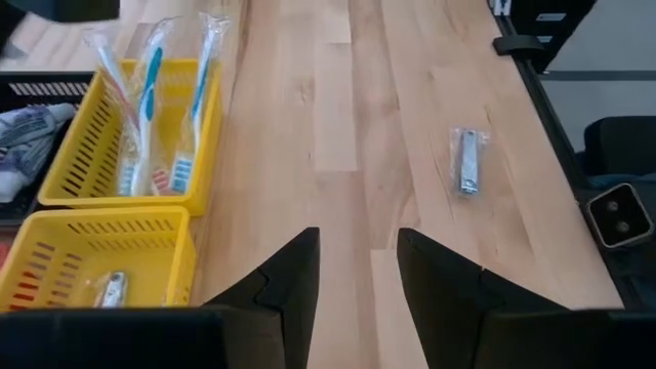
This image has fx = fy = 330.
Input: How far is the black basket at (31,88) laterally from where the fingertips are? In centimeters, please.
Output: The sideways correction needed to align the end effector with the black basket at (31,88) is 29.9 cm left.
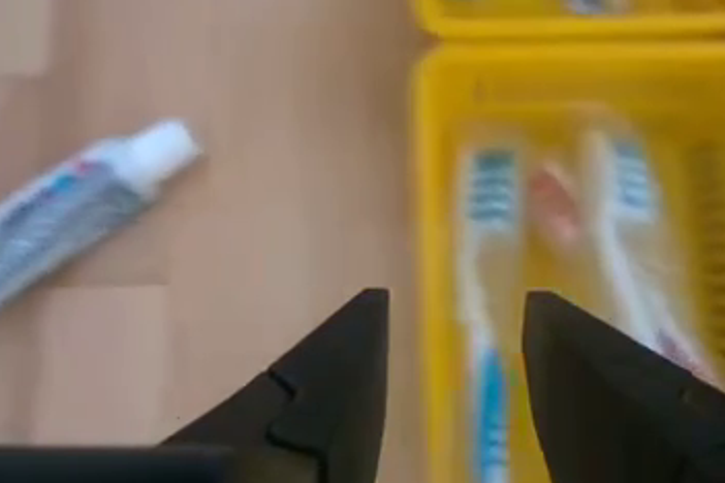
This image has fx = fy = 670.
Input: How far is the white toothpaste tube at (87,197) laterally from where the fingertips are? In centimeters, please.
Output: The sideways correction needed to align the end effector with the white toothpaste tube at (87,197) is 11.3 cm left.
